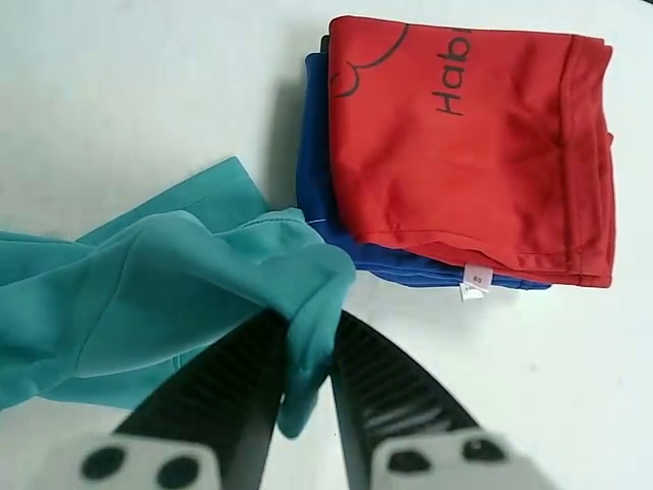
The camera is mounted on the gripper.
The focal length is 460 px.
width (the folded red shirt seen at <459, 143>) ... 0.15 m
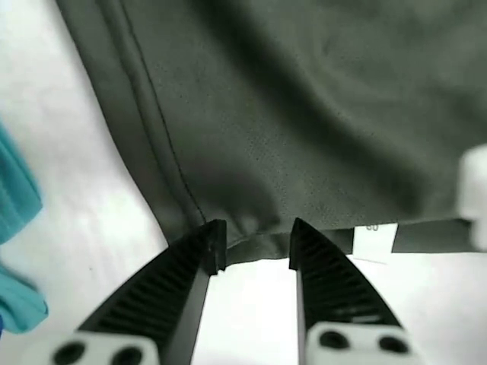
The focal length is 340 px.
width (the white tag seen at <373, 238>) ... 0.02 m
